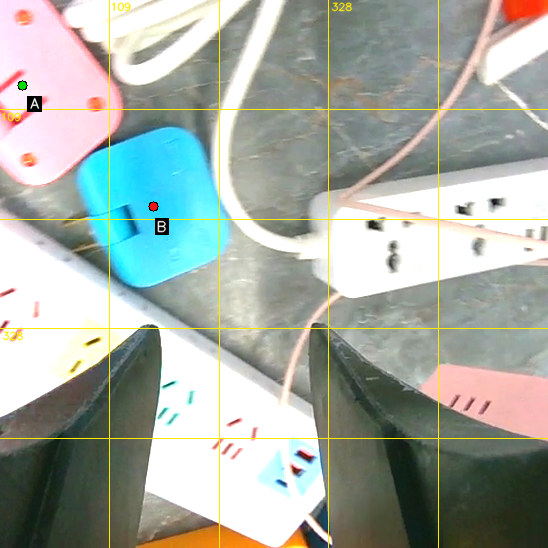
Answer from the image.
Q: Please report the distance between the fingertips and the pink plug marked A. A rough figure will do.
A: 134 millimeters
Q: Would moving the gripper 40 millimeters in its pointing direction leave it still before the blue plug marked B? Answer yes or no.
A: Yes
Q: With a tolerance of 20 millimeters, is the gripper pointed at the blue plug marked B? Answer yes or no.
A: No
